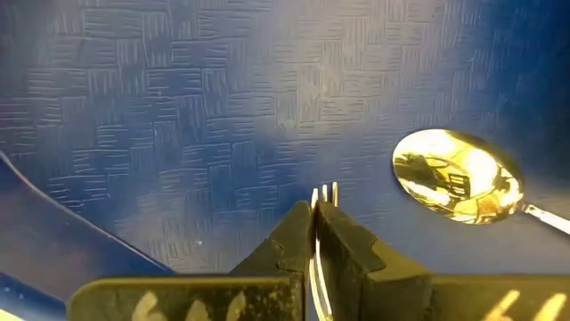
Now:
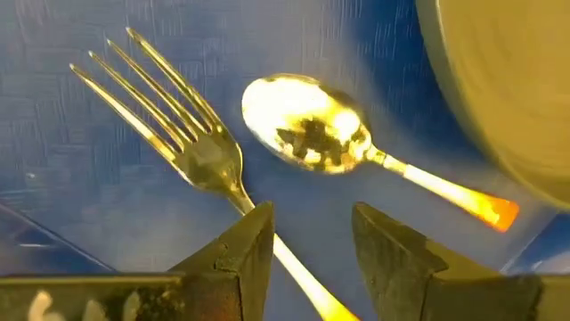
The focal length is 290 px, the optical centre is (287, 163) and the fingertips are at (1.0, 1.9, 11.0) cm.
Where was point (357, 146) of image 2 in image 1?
[503, 196]
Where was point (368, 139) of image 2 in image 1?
[514, 188]
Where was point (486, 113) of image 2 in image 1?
out of view
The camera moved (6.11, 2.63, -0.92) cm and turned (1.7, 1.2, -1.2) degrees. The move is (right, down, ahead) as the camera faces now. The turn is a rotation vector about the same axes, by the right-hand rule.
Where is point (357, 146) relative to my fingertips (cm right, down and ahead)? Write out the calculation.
In image 1: (503, 196)
Lens distortion: small
Without the rotation = (503, 196) rotated by (-1.7, -1.2, 1.2) degrees = (494, 209)
Shift in x = 494 - 357 = 137 px
Pixels from centre = 494 - 287 = 207 px
Depth = (focal length × move right - pixels from centre × move ahead) / shift = (290 × 6.11 - 207 × (-0.92)) / 137 = (1771.9 - (-190.44)) / 137 = 1962.34 / 137 = 14.3 cm
Right of the camera = (x - centre x) × depth / focal length = (357 - 287) × 14.3 / 290 = 3.5 cm
Down from the camera = (y - centre y) × depth / focal length = (146 - 163) × 14.3 / 290 = -0.8 cm
Offset = (right, down, depth) - fingertips = (3.5, -0.8, 14.3) - (1.0, 1.9, 11.0) = (2.5, -2.7, 3.3) cm
Between the fingers? no
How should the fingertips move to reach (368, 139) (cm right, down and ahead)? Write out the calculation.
In image 1: (514, 188)
Lens distortion: small
Without the rotation = (514, 188) rotated by (-1.7, -1.2, 1.2) degrees = (504, 201)
Shift in x = 504 - 368 = 136 px
Pixels from centre = 504 - 287 = 217 px
Depth = (focal length × move right - pixels from centre × move ahead) / shift = (290 × 6.11 - 217 × (-0.92)) / 136 = (1771.9 - (-199.64)) / 136 = 1971.54 / 136 = 14.5 cm
Right of the camera = (x - centre x) × depth / focal length = (368 - 287) × 14.5 / 290 = 4.0 cm
Down from the camera = (y - centre y) × depth / focal length = (139 - 163) × 14.5 / 290 = -1.2 cm
Offset = (right, down, depth) - fingertips = (4.0, -1.2, 14.5) - (1.0, 1.9, 11.0) = (3.0, -3.1, 3.5) cm
Between the fingers? no
